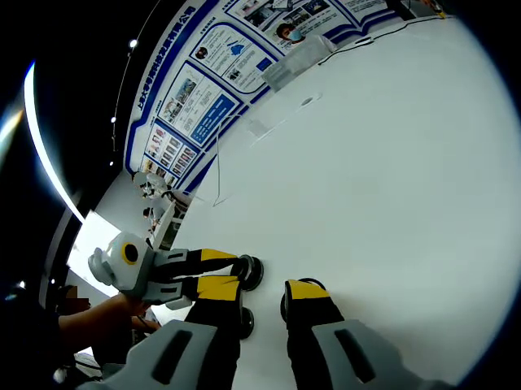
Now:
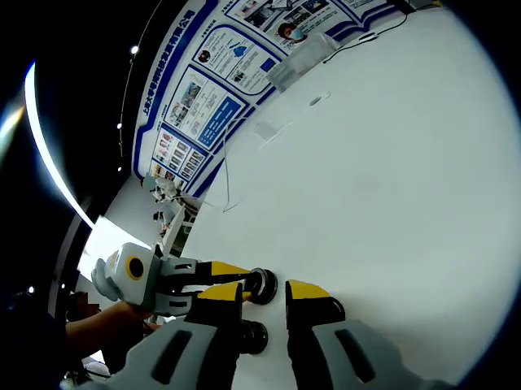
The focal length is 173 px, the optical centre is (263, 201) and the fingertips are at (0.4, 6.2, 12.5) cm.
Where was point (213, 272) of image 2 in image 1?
[203, 258]
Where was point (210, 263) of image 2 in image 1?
[200, 251]
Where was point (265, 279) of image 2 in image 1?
[251, 266]
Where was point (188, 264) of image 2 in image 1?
[180, 253]
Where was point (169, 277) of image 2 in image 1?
[162, 267]
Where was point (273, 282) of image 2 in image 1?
[259, 269]
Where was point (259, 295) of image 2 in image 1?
[245, 280]
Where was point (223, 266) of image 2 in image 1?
[213, 252]
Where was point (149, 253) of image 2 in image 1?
[143, 241]
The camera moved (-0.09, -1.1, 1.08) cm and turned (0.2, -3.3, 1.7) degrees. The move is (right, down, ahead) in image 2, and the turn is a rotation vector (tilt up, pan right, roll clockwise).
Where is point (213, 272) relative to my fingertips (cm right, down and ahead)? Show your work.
Match in image 1: (203, 258)
Lens distortion: too large to triangulate
Depth by eye ≈ 18.2 cm
Right of the camera ≈ -5.8 cm
Down from the camera ≈ 8.3 cm
From the fingertips = (right, down, depth) - fingertips = (-5.8, 8.3, 18.2) - (0.4, 6.2, 12.5) = (-6.2, 2.1, 5.7) cm
Would the fingertips close on that exact spot? no
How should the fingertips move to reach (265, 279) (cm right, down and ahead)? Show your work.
Match in image 1: (251, 266)
Lens distortion: too large to triangulate
Depth by eye ≈ 16.7 cm
Right of the camera ≈ 0.2 cm
Down from the camera ≈ 8.2 cm
From the fingertips = (right, down, depth) - fingertips = (0.2, 8.2, 16.7) - (0.4, 6.2, 12.5) = (-0.2, 2.0, 4.2) cm
Would the fingertips close on that exact spot? no
